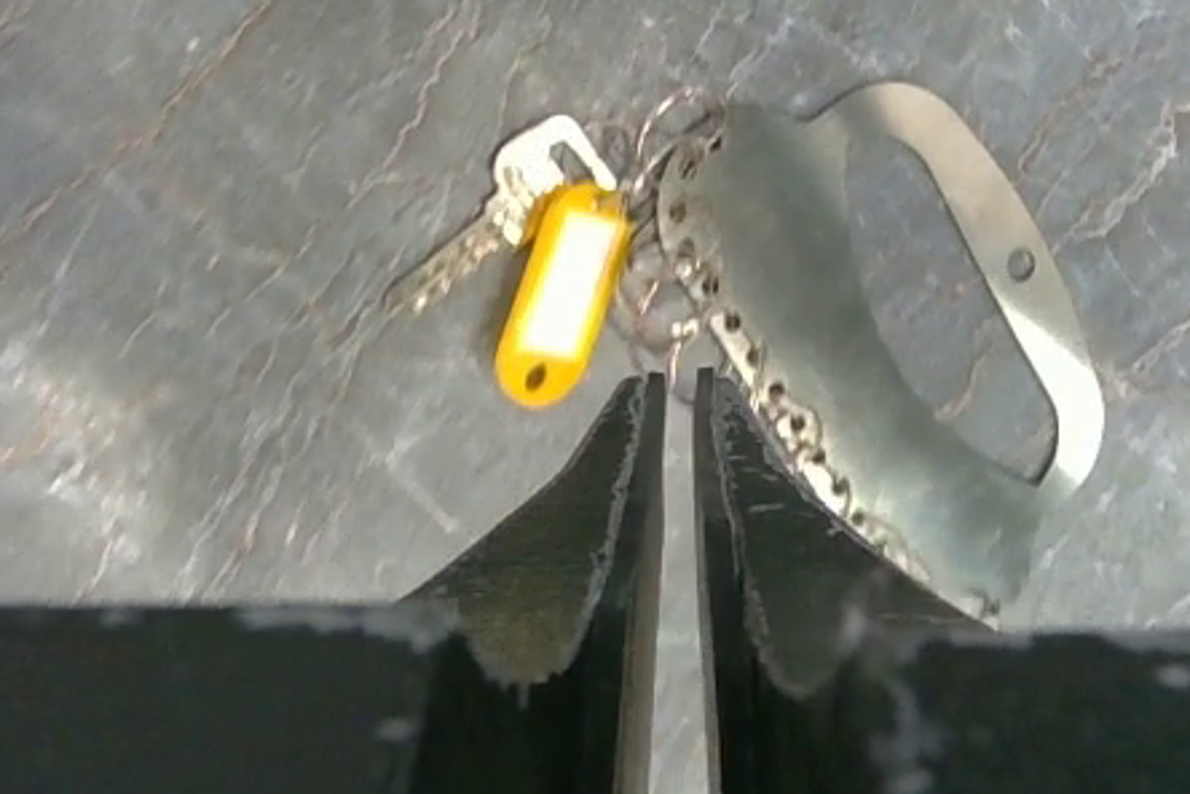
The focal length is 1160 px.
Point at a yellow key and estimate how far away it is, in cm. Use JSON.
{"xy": [574, 266], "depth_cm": 24.3}
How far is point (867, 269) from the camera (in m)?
0.274
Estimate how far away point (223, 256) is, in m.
0.225
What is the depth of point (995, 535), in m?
0.297
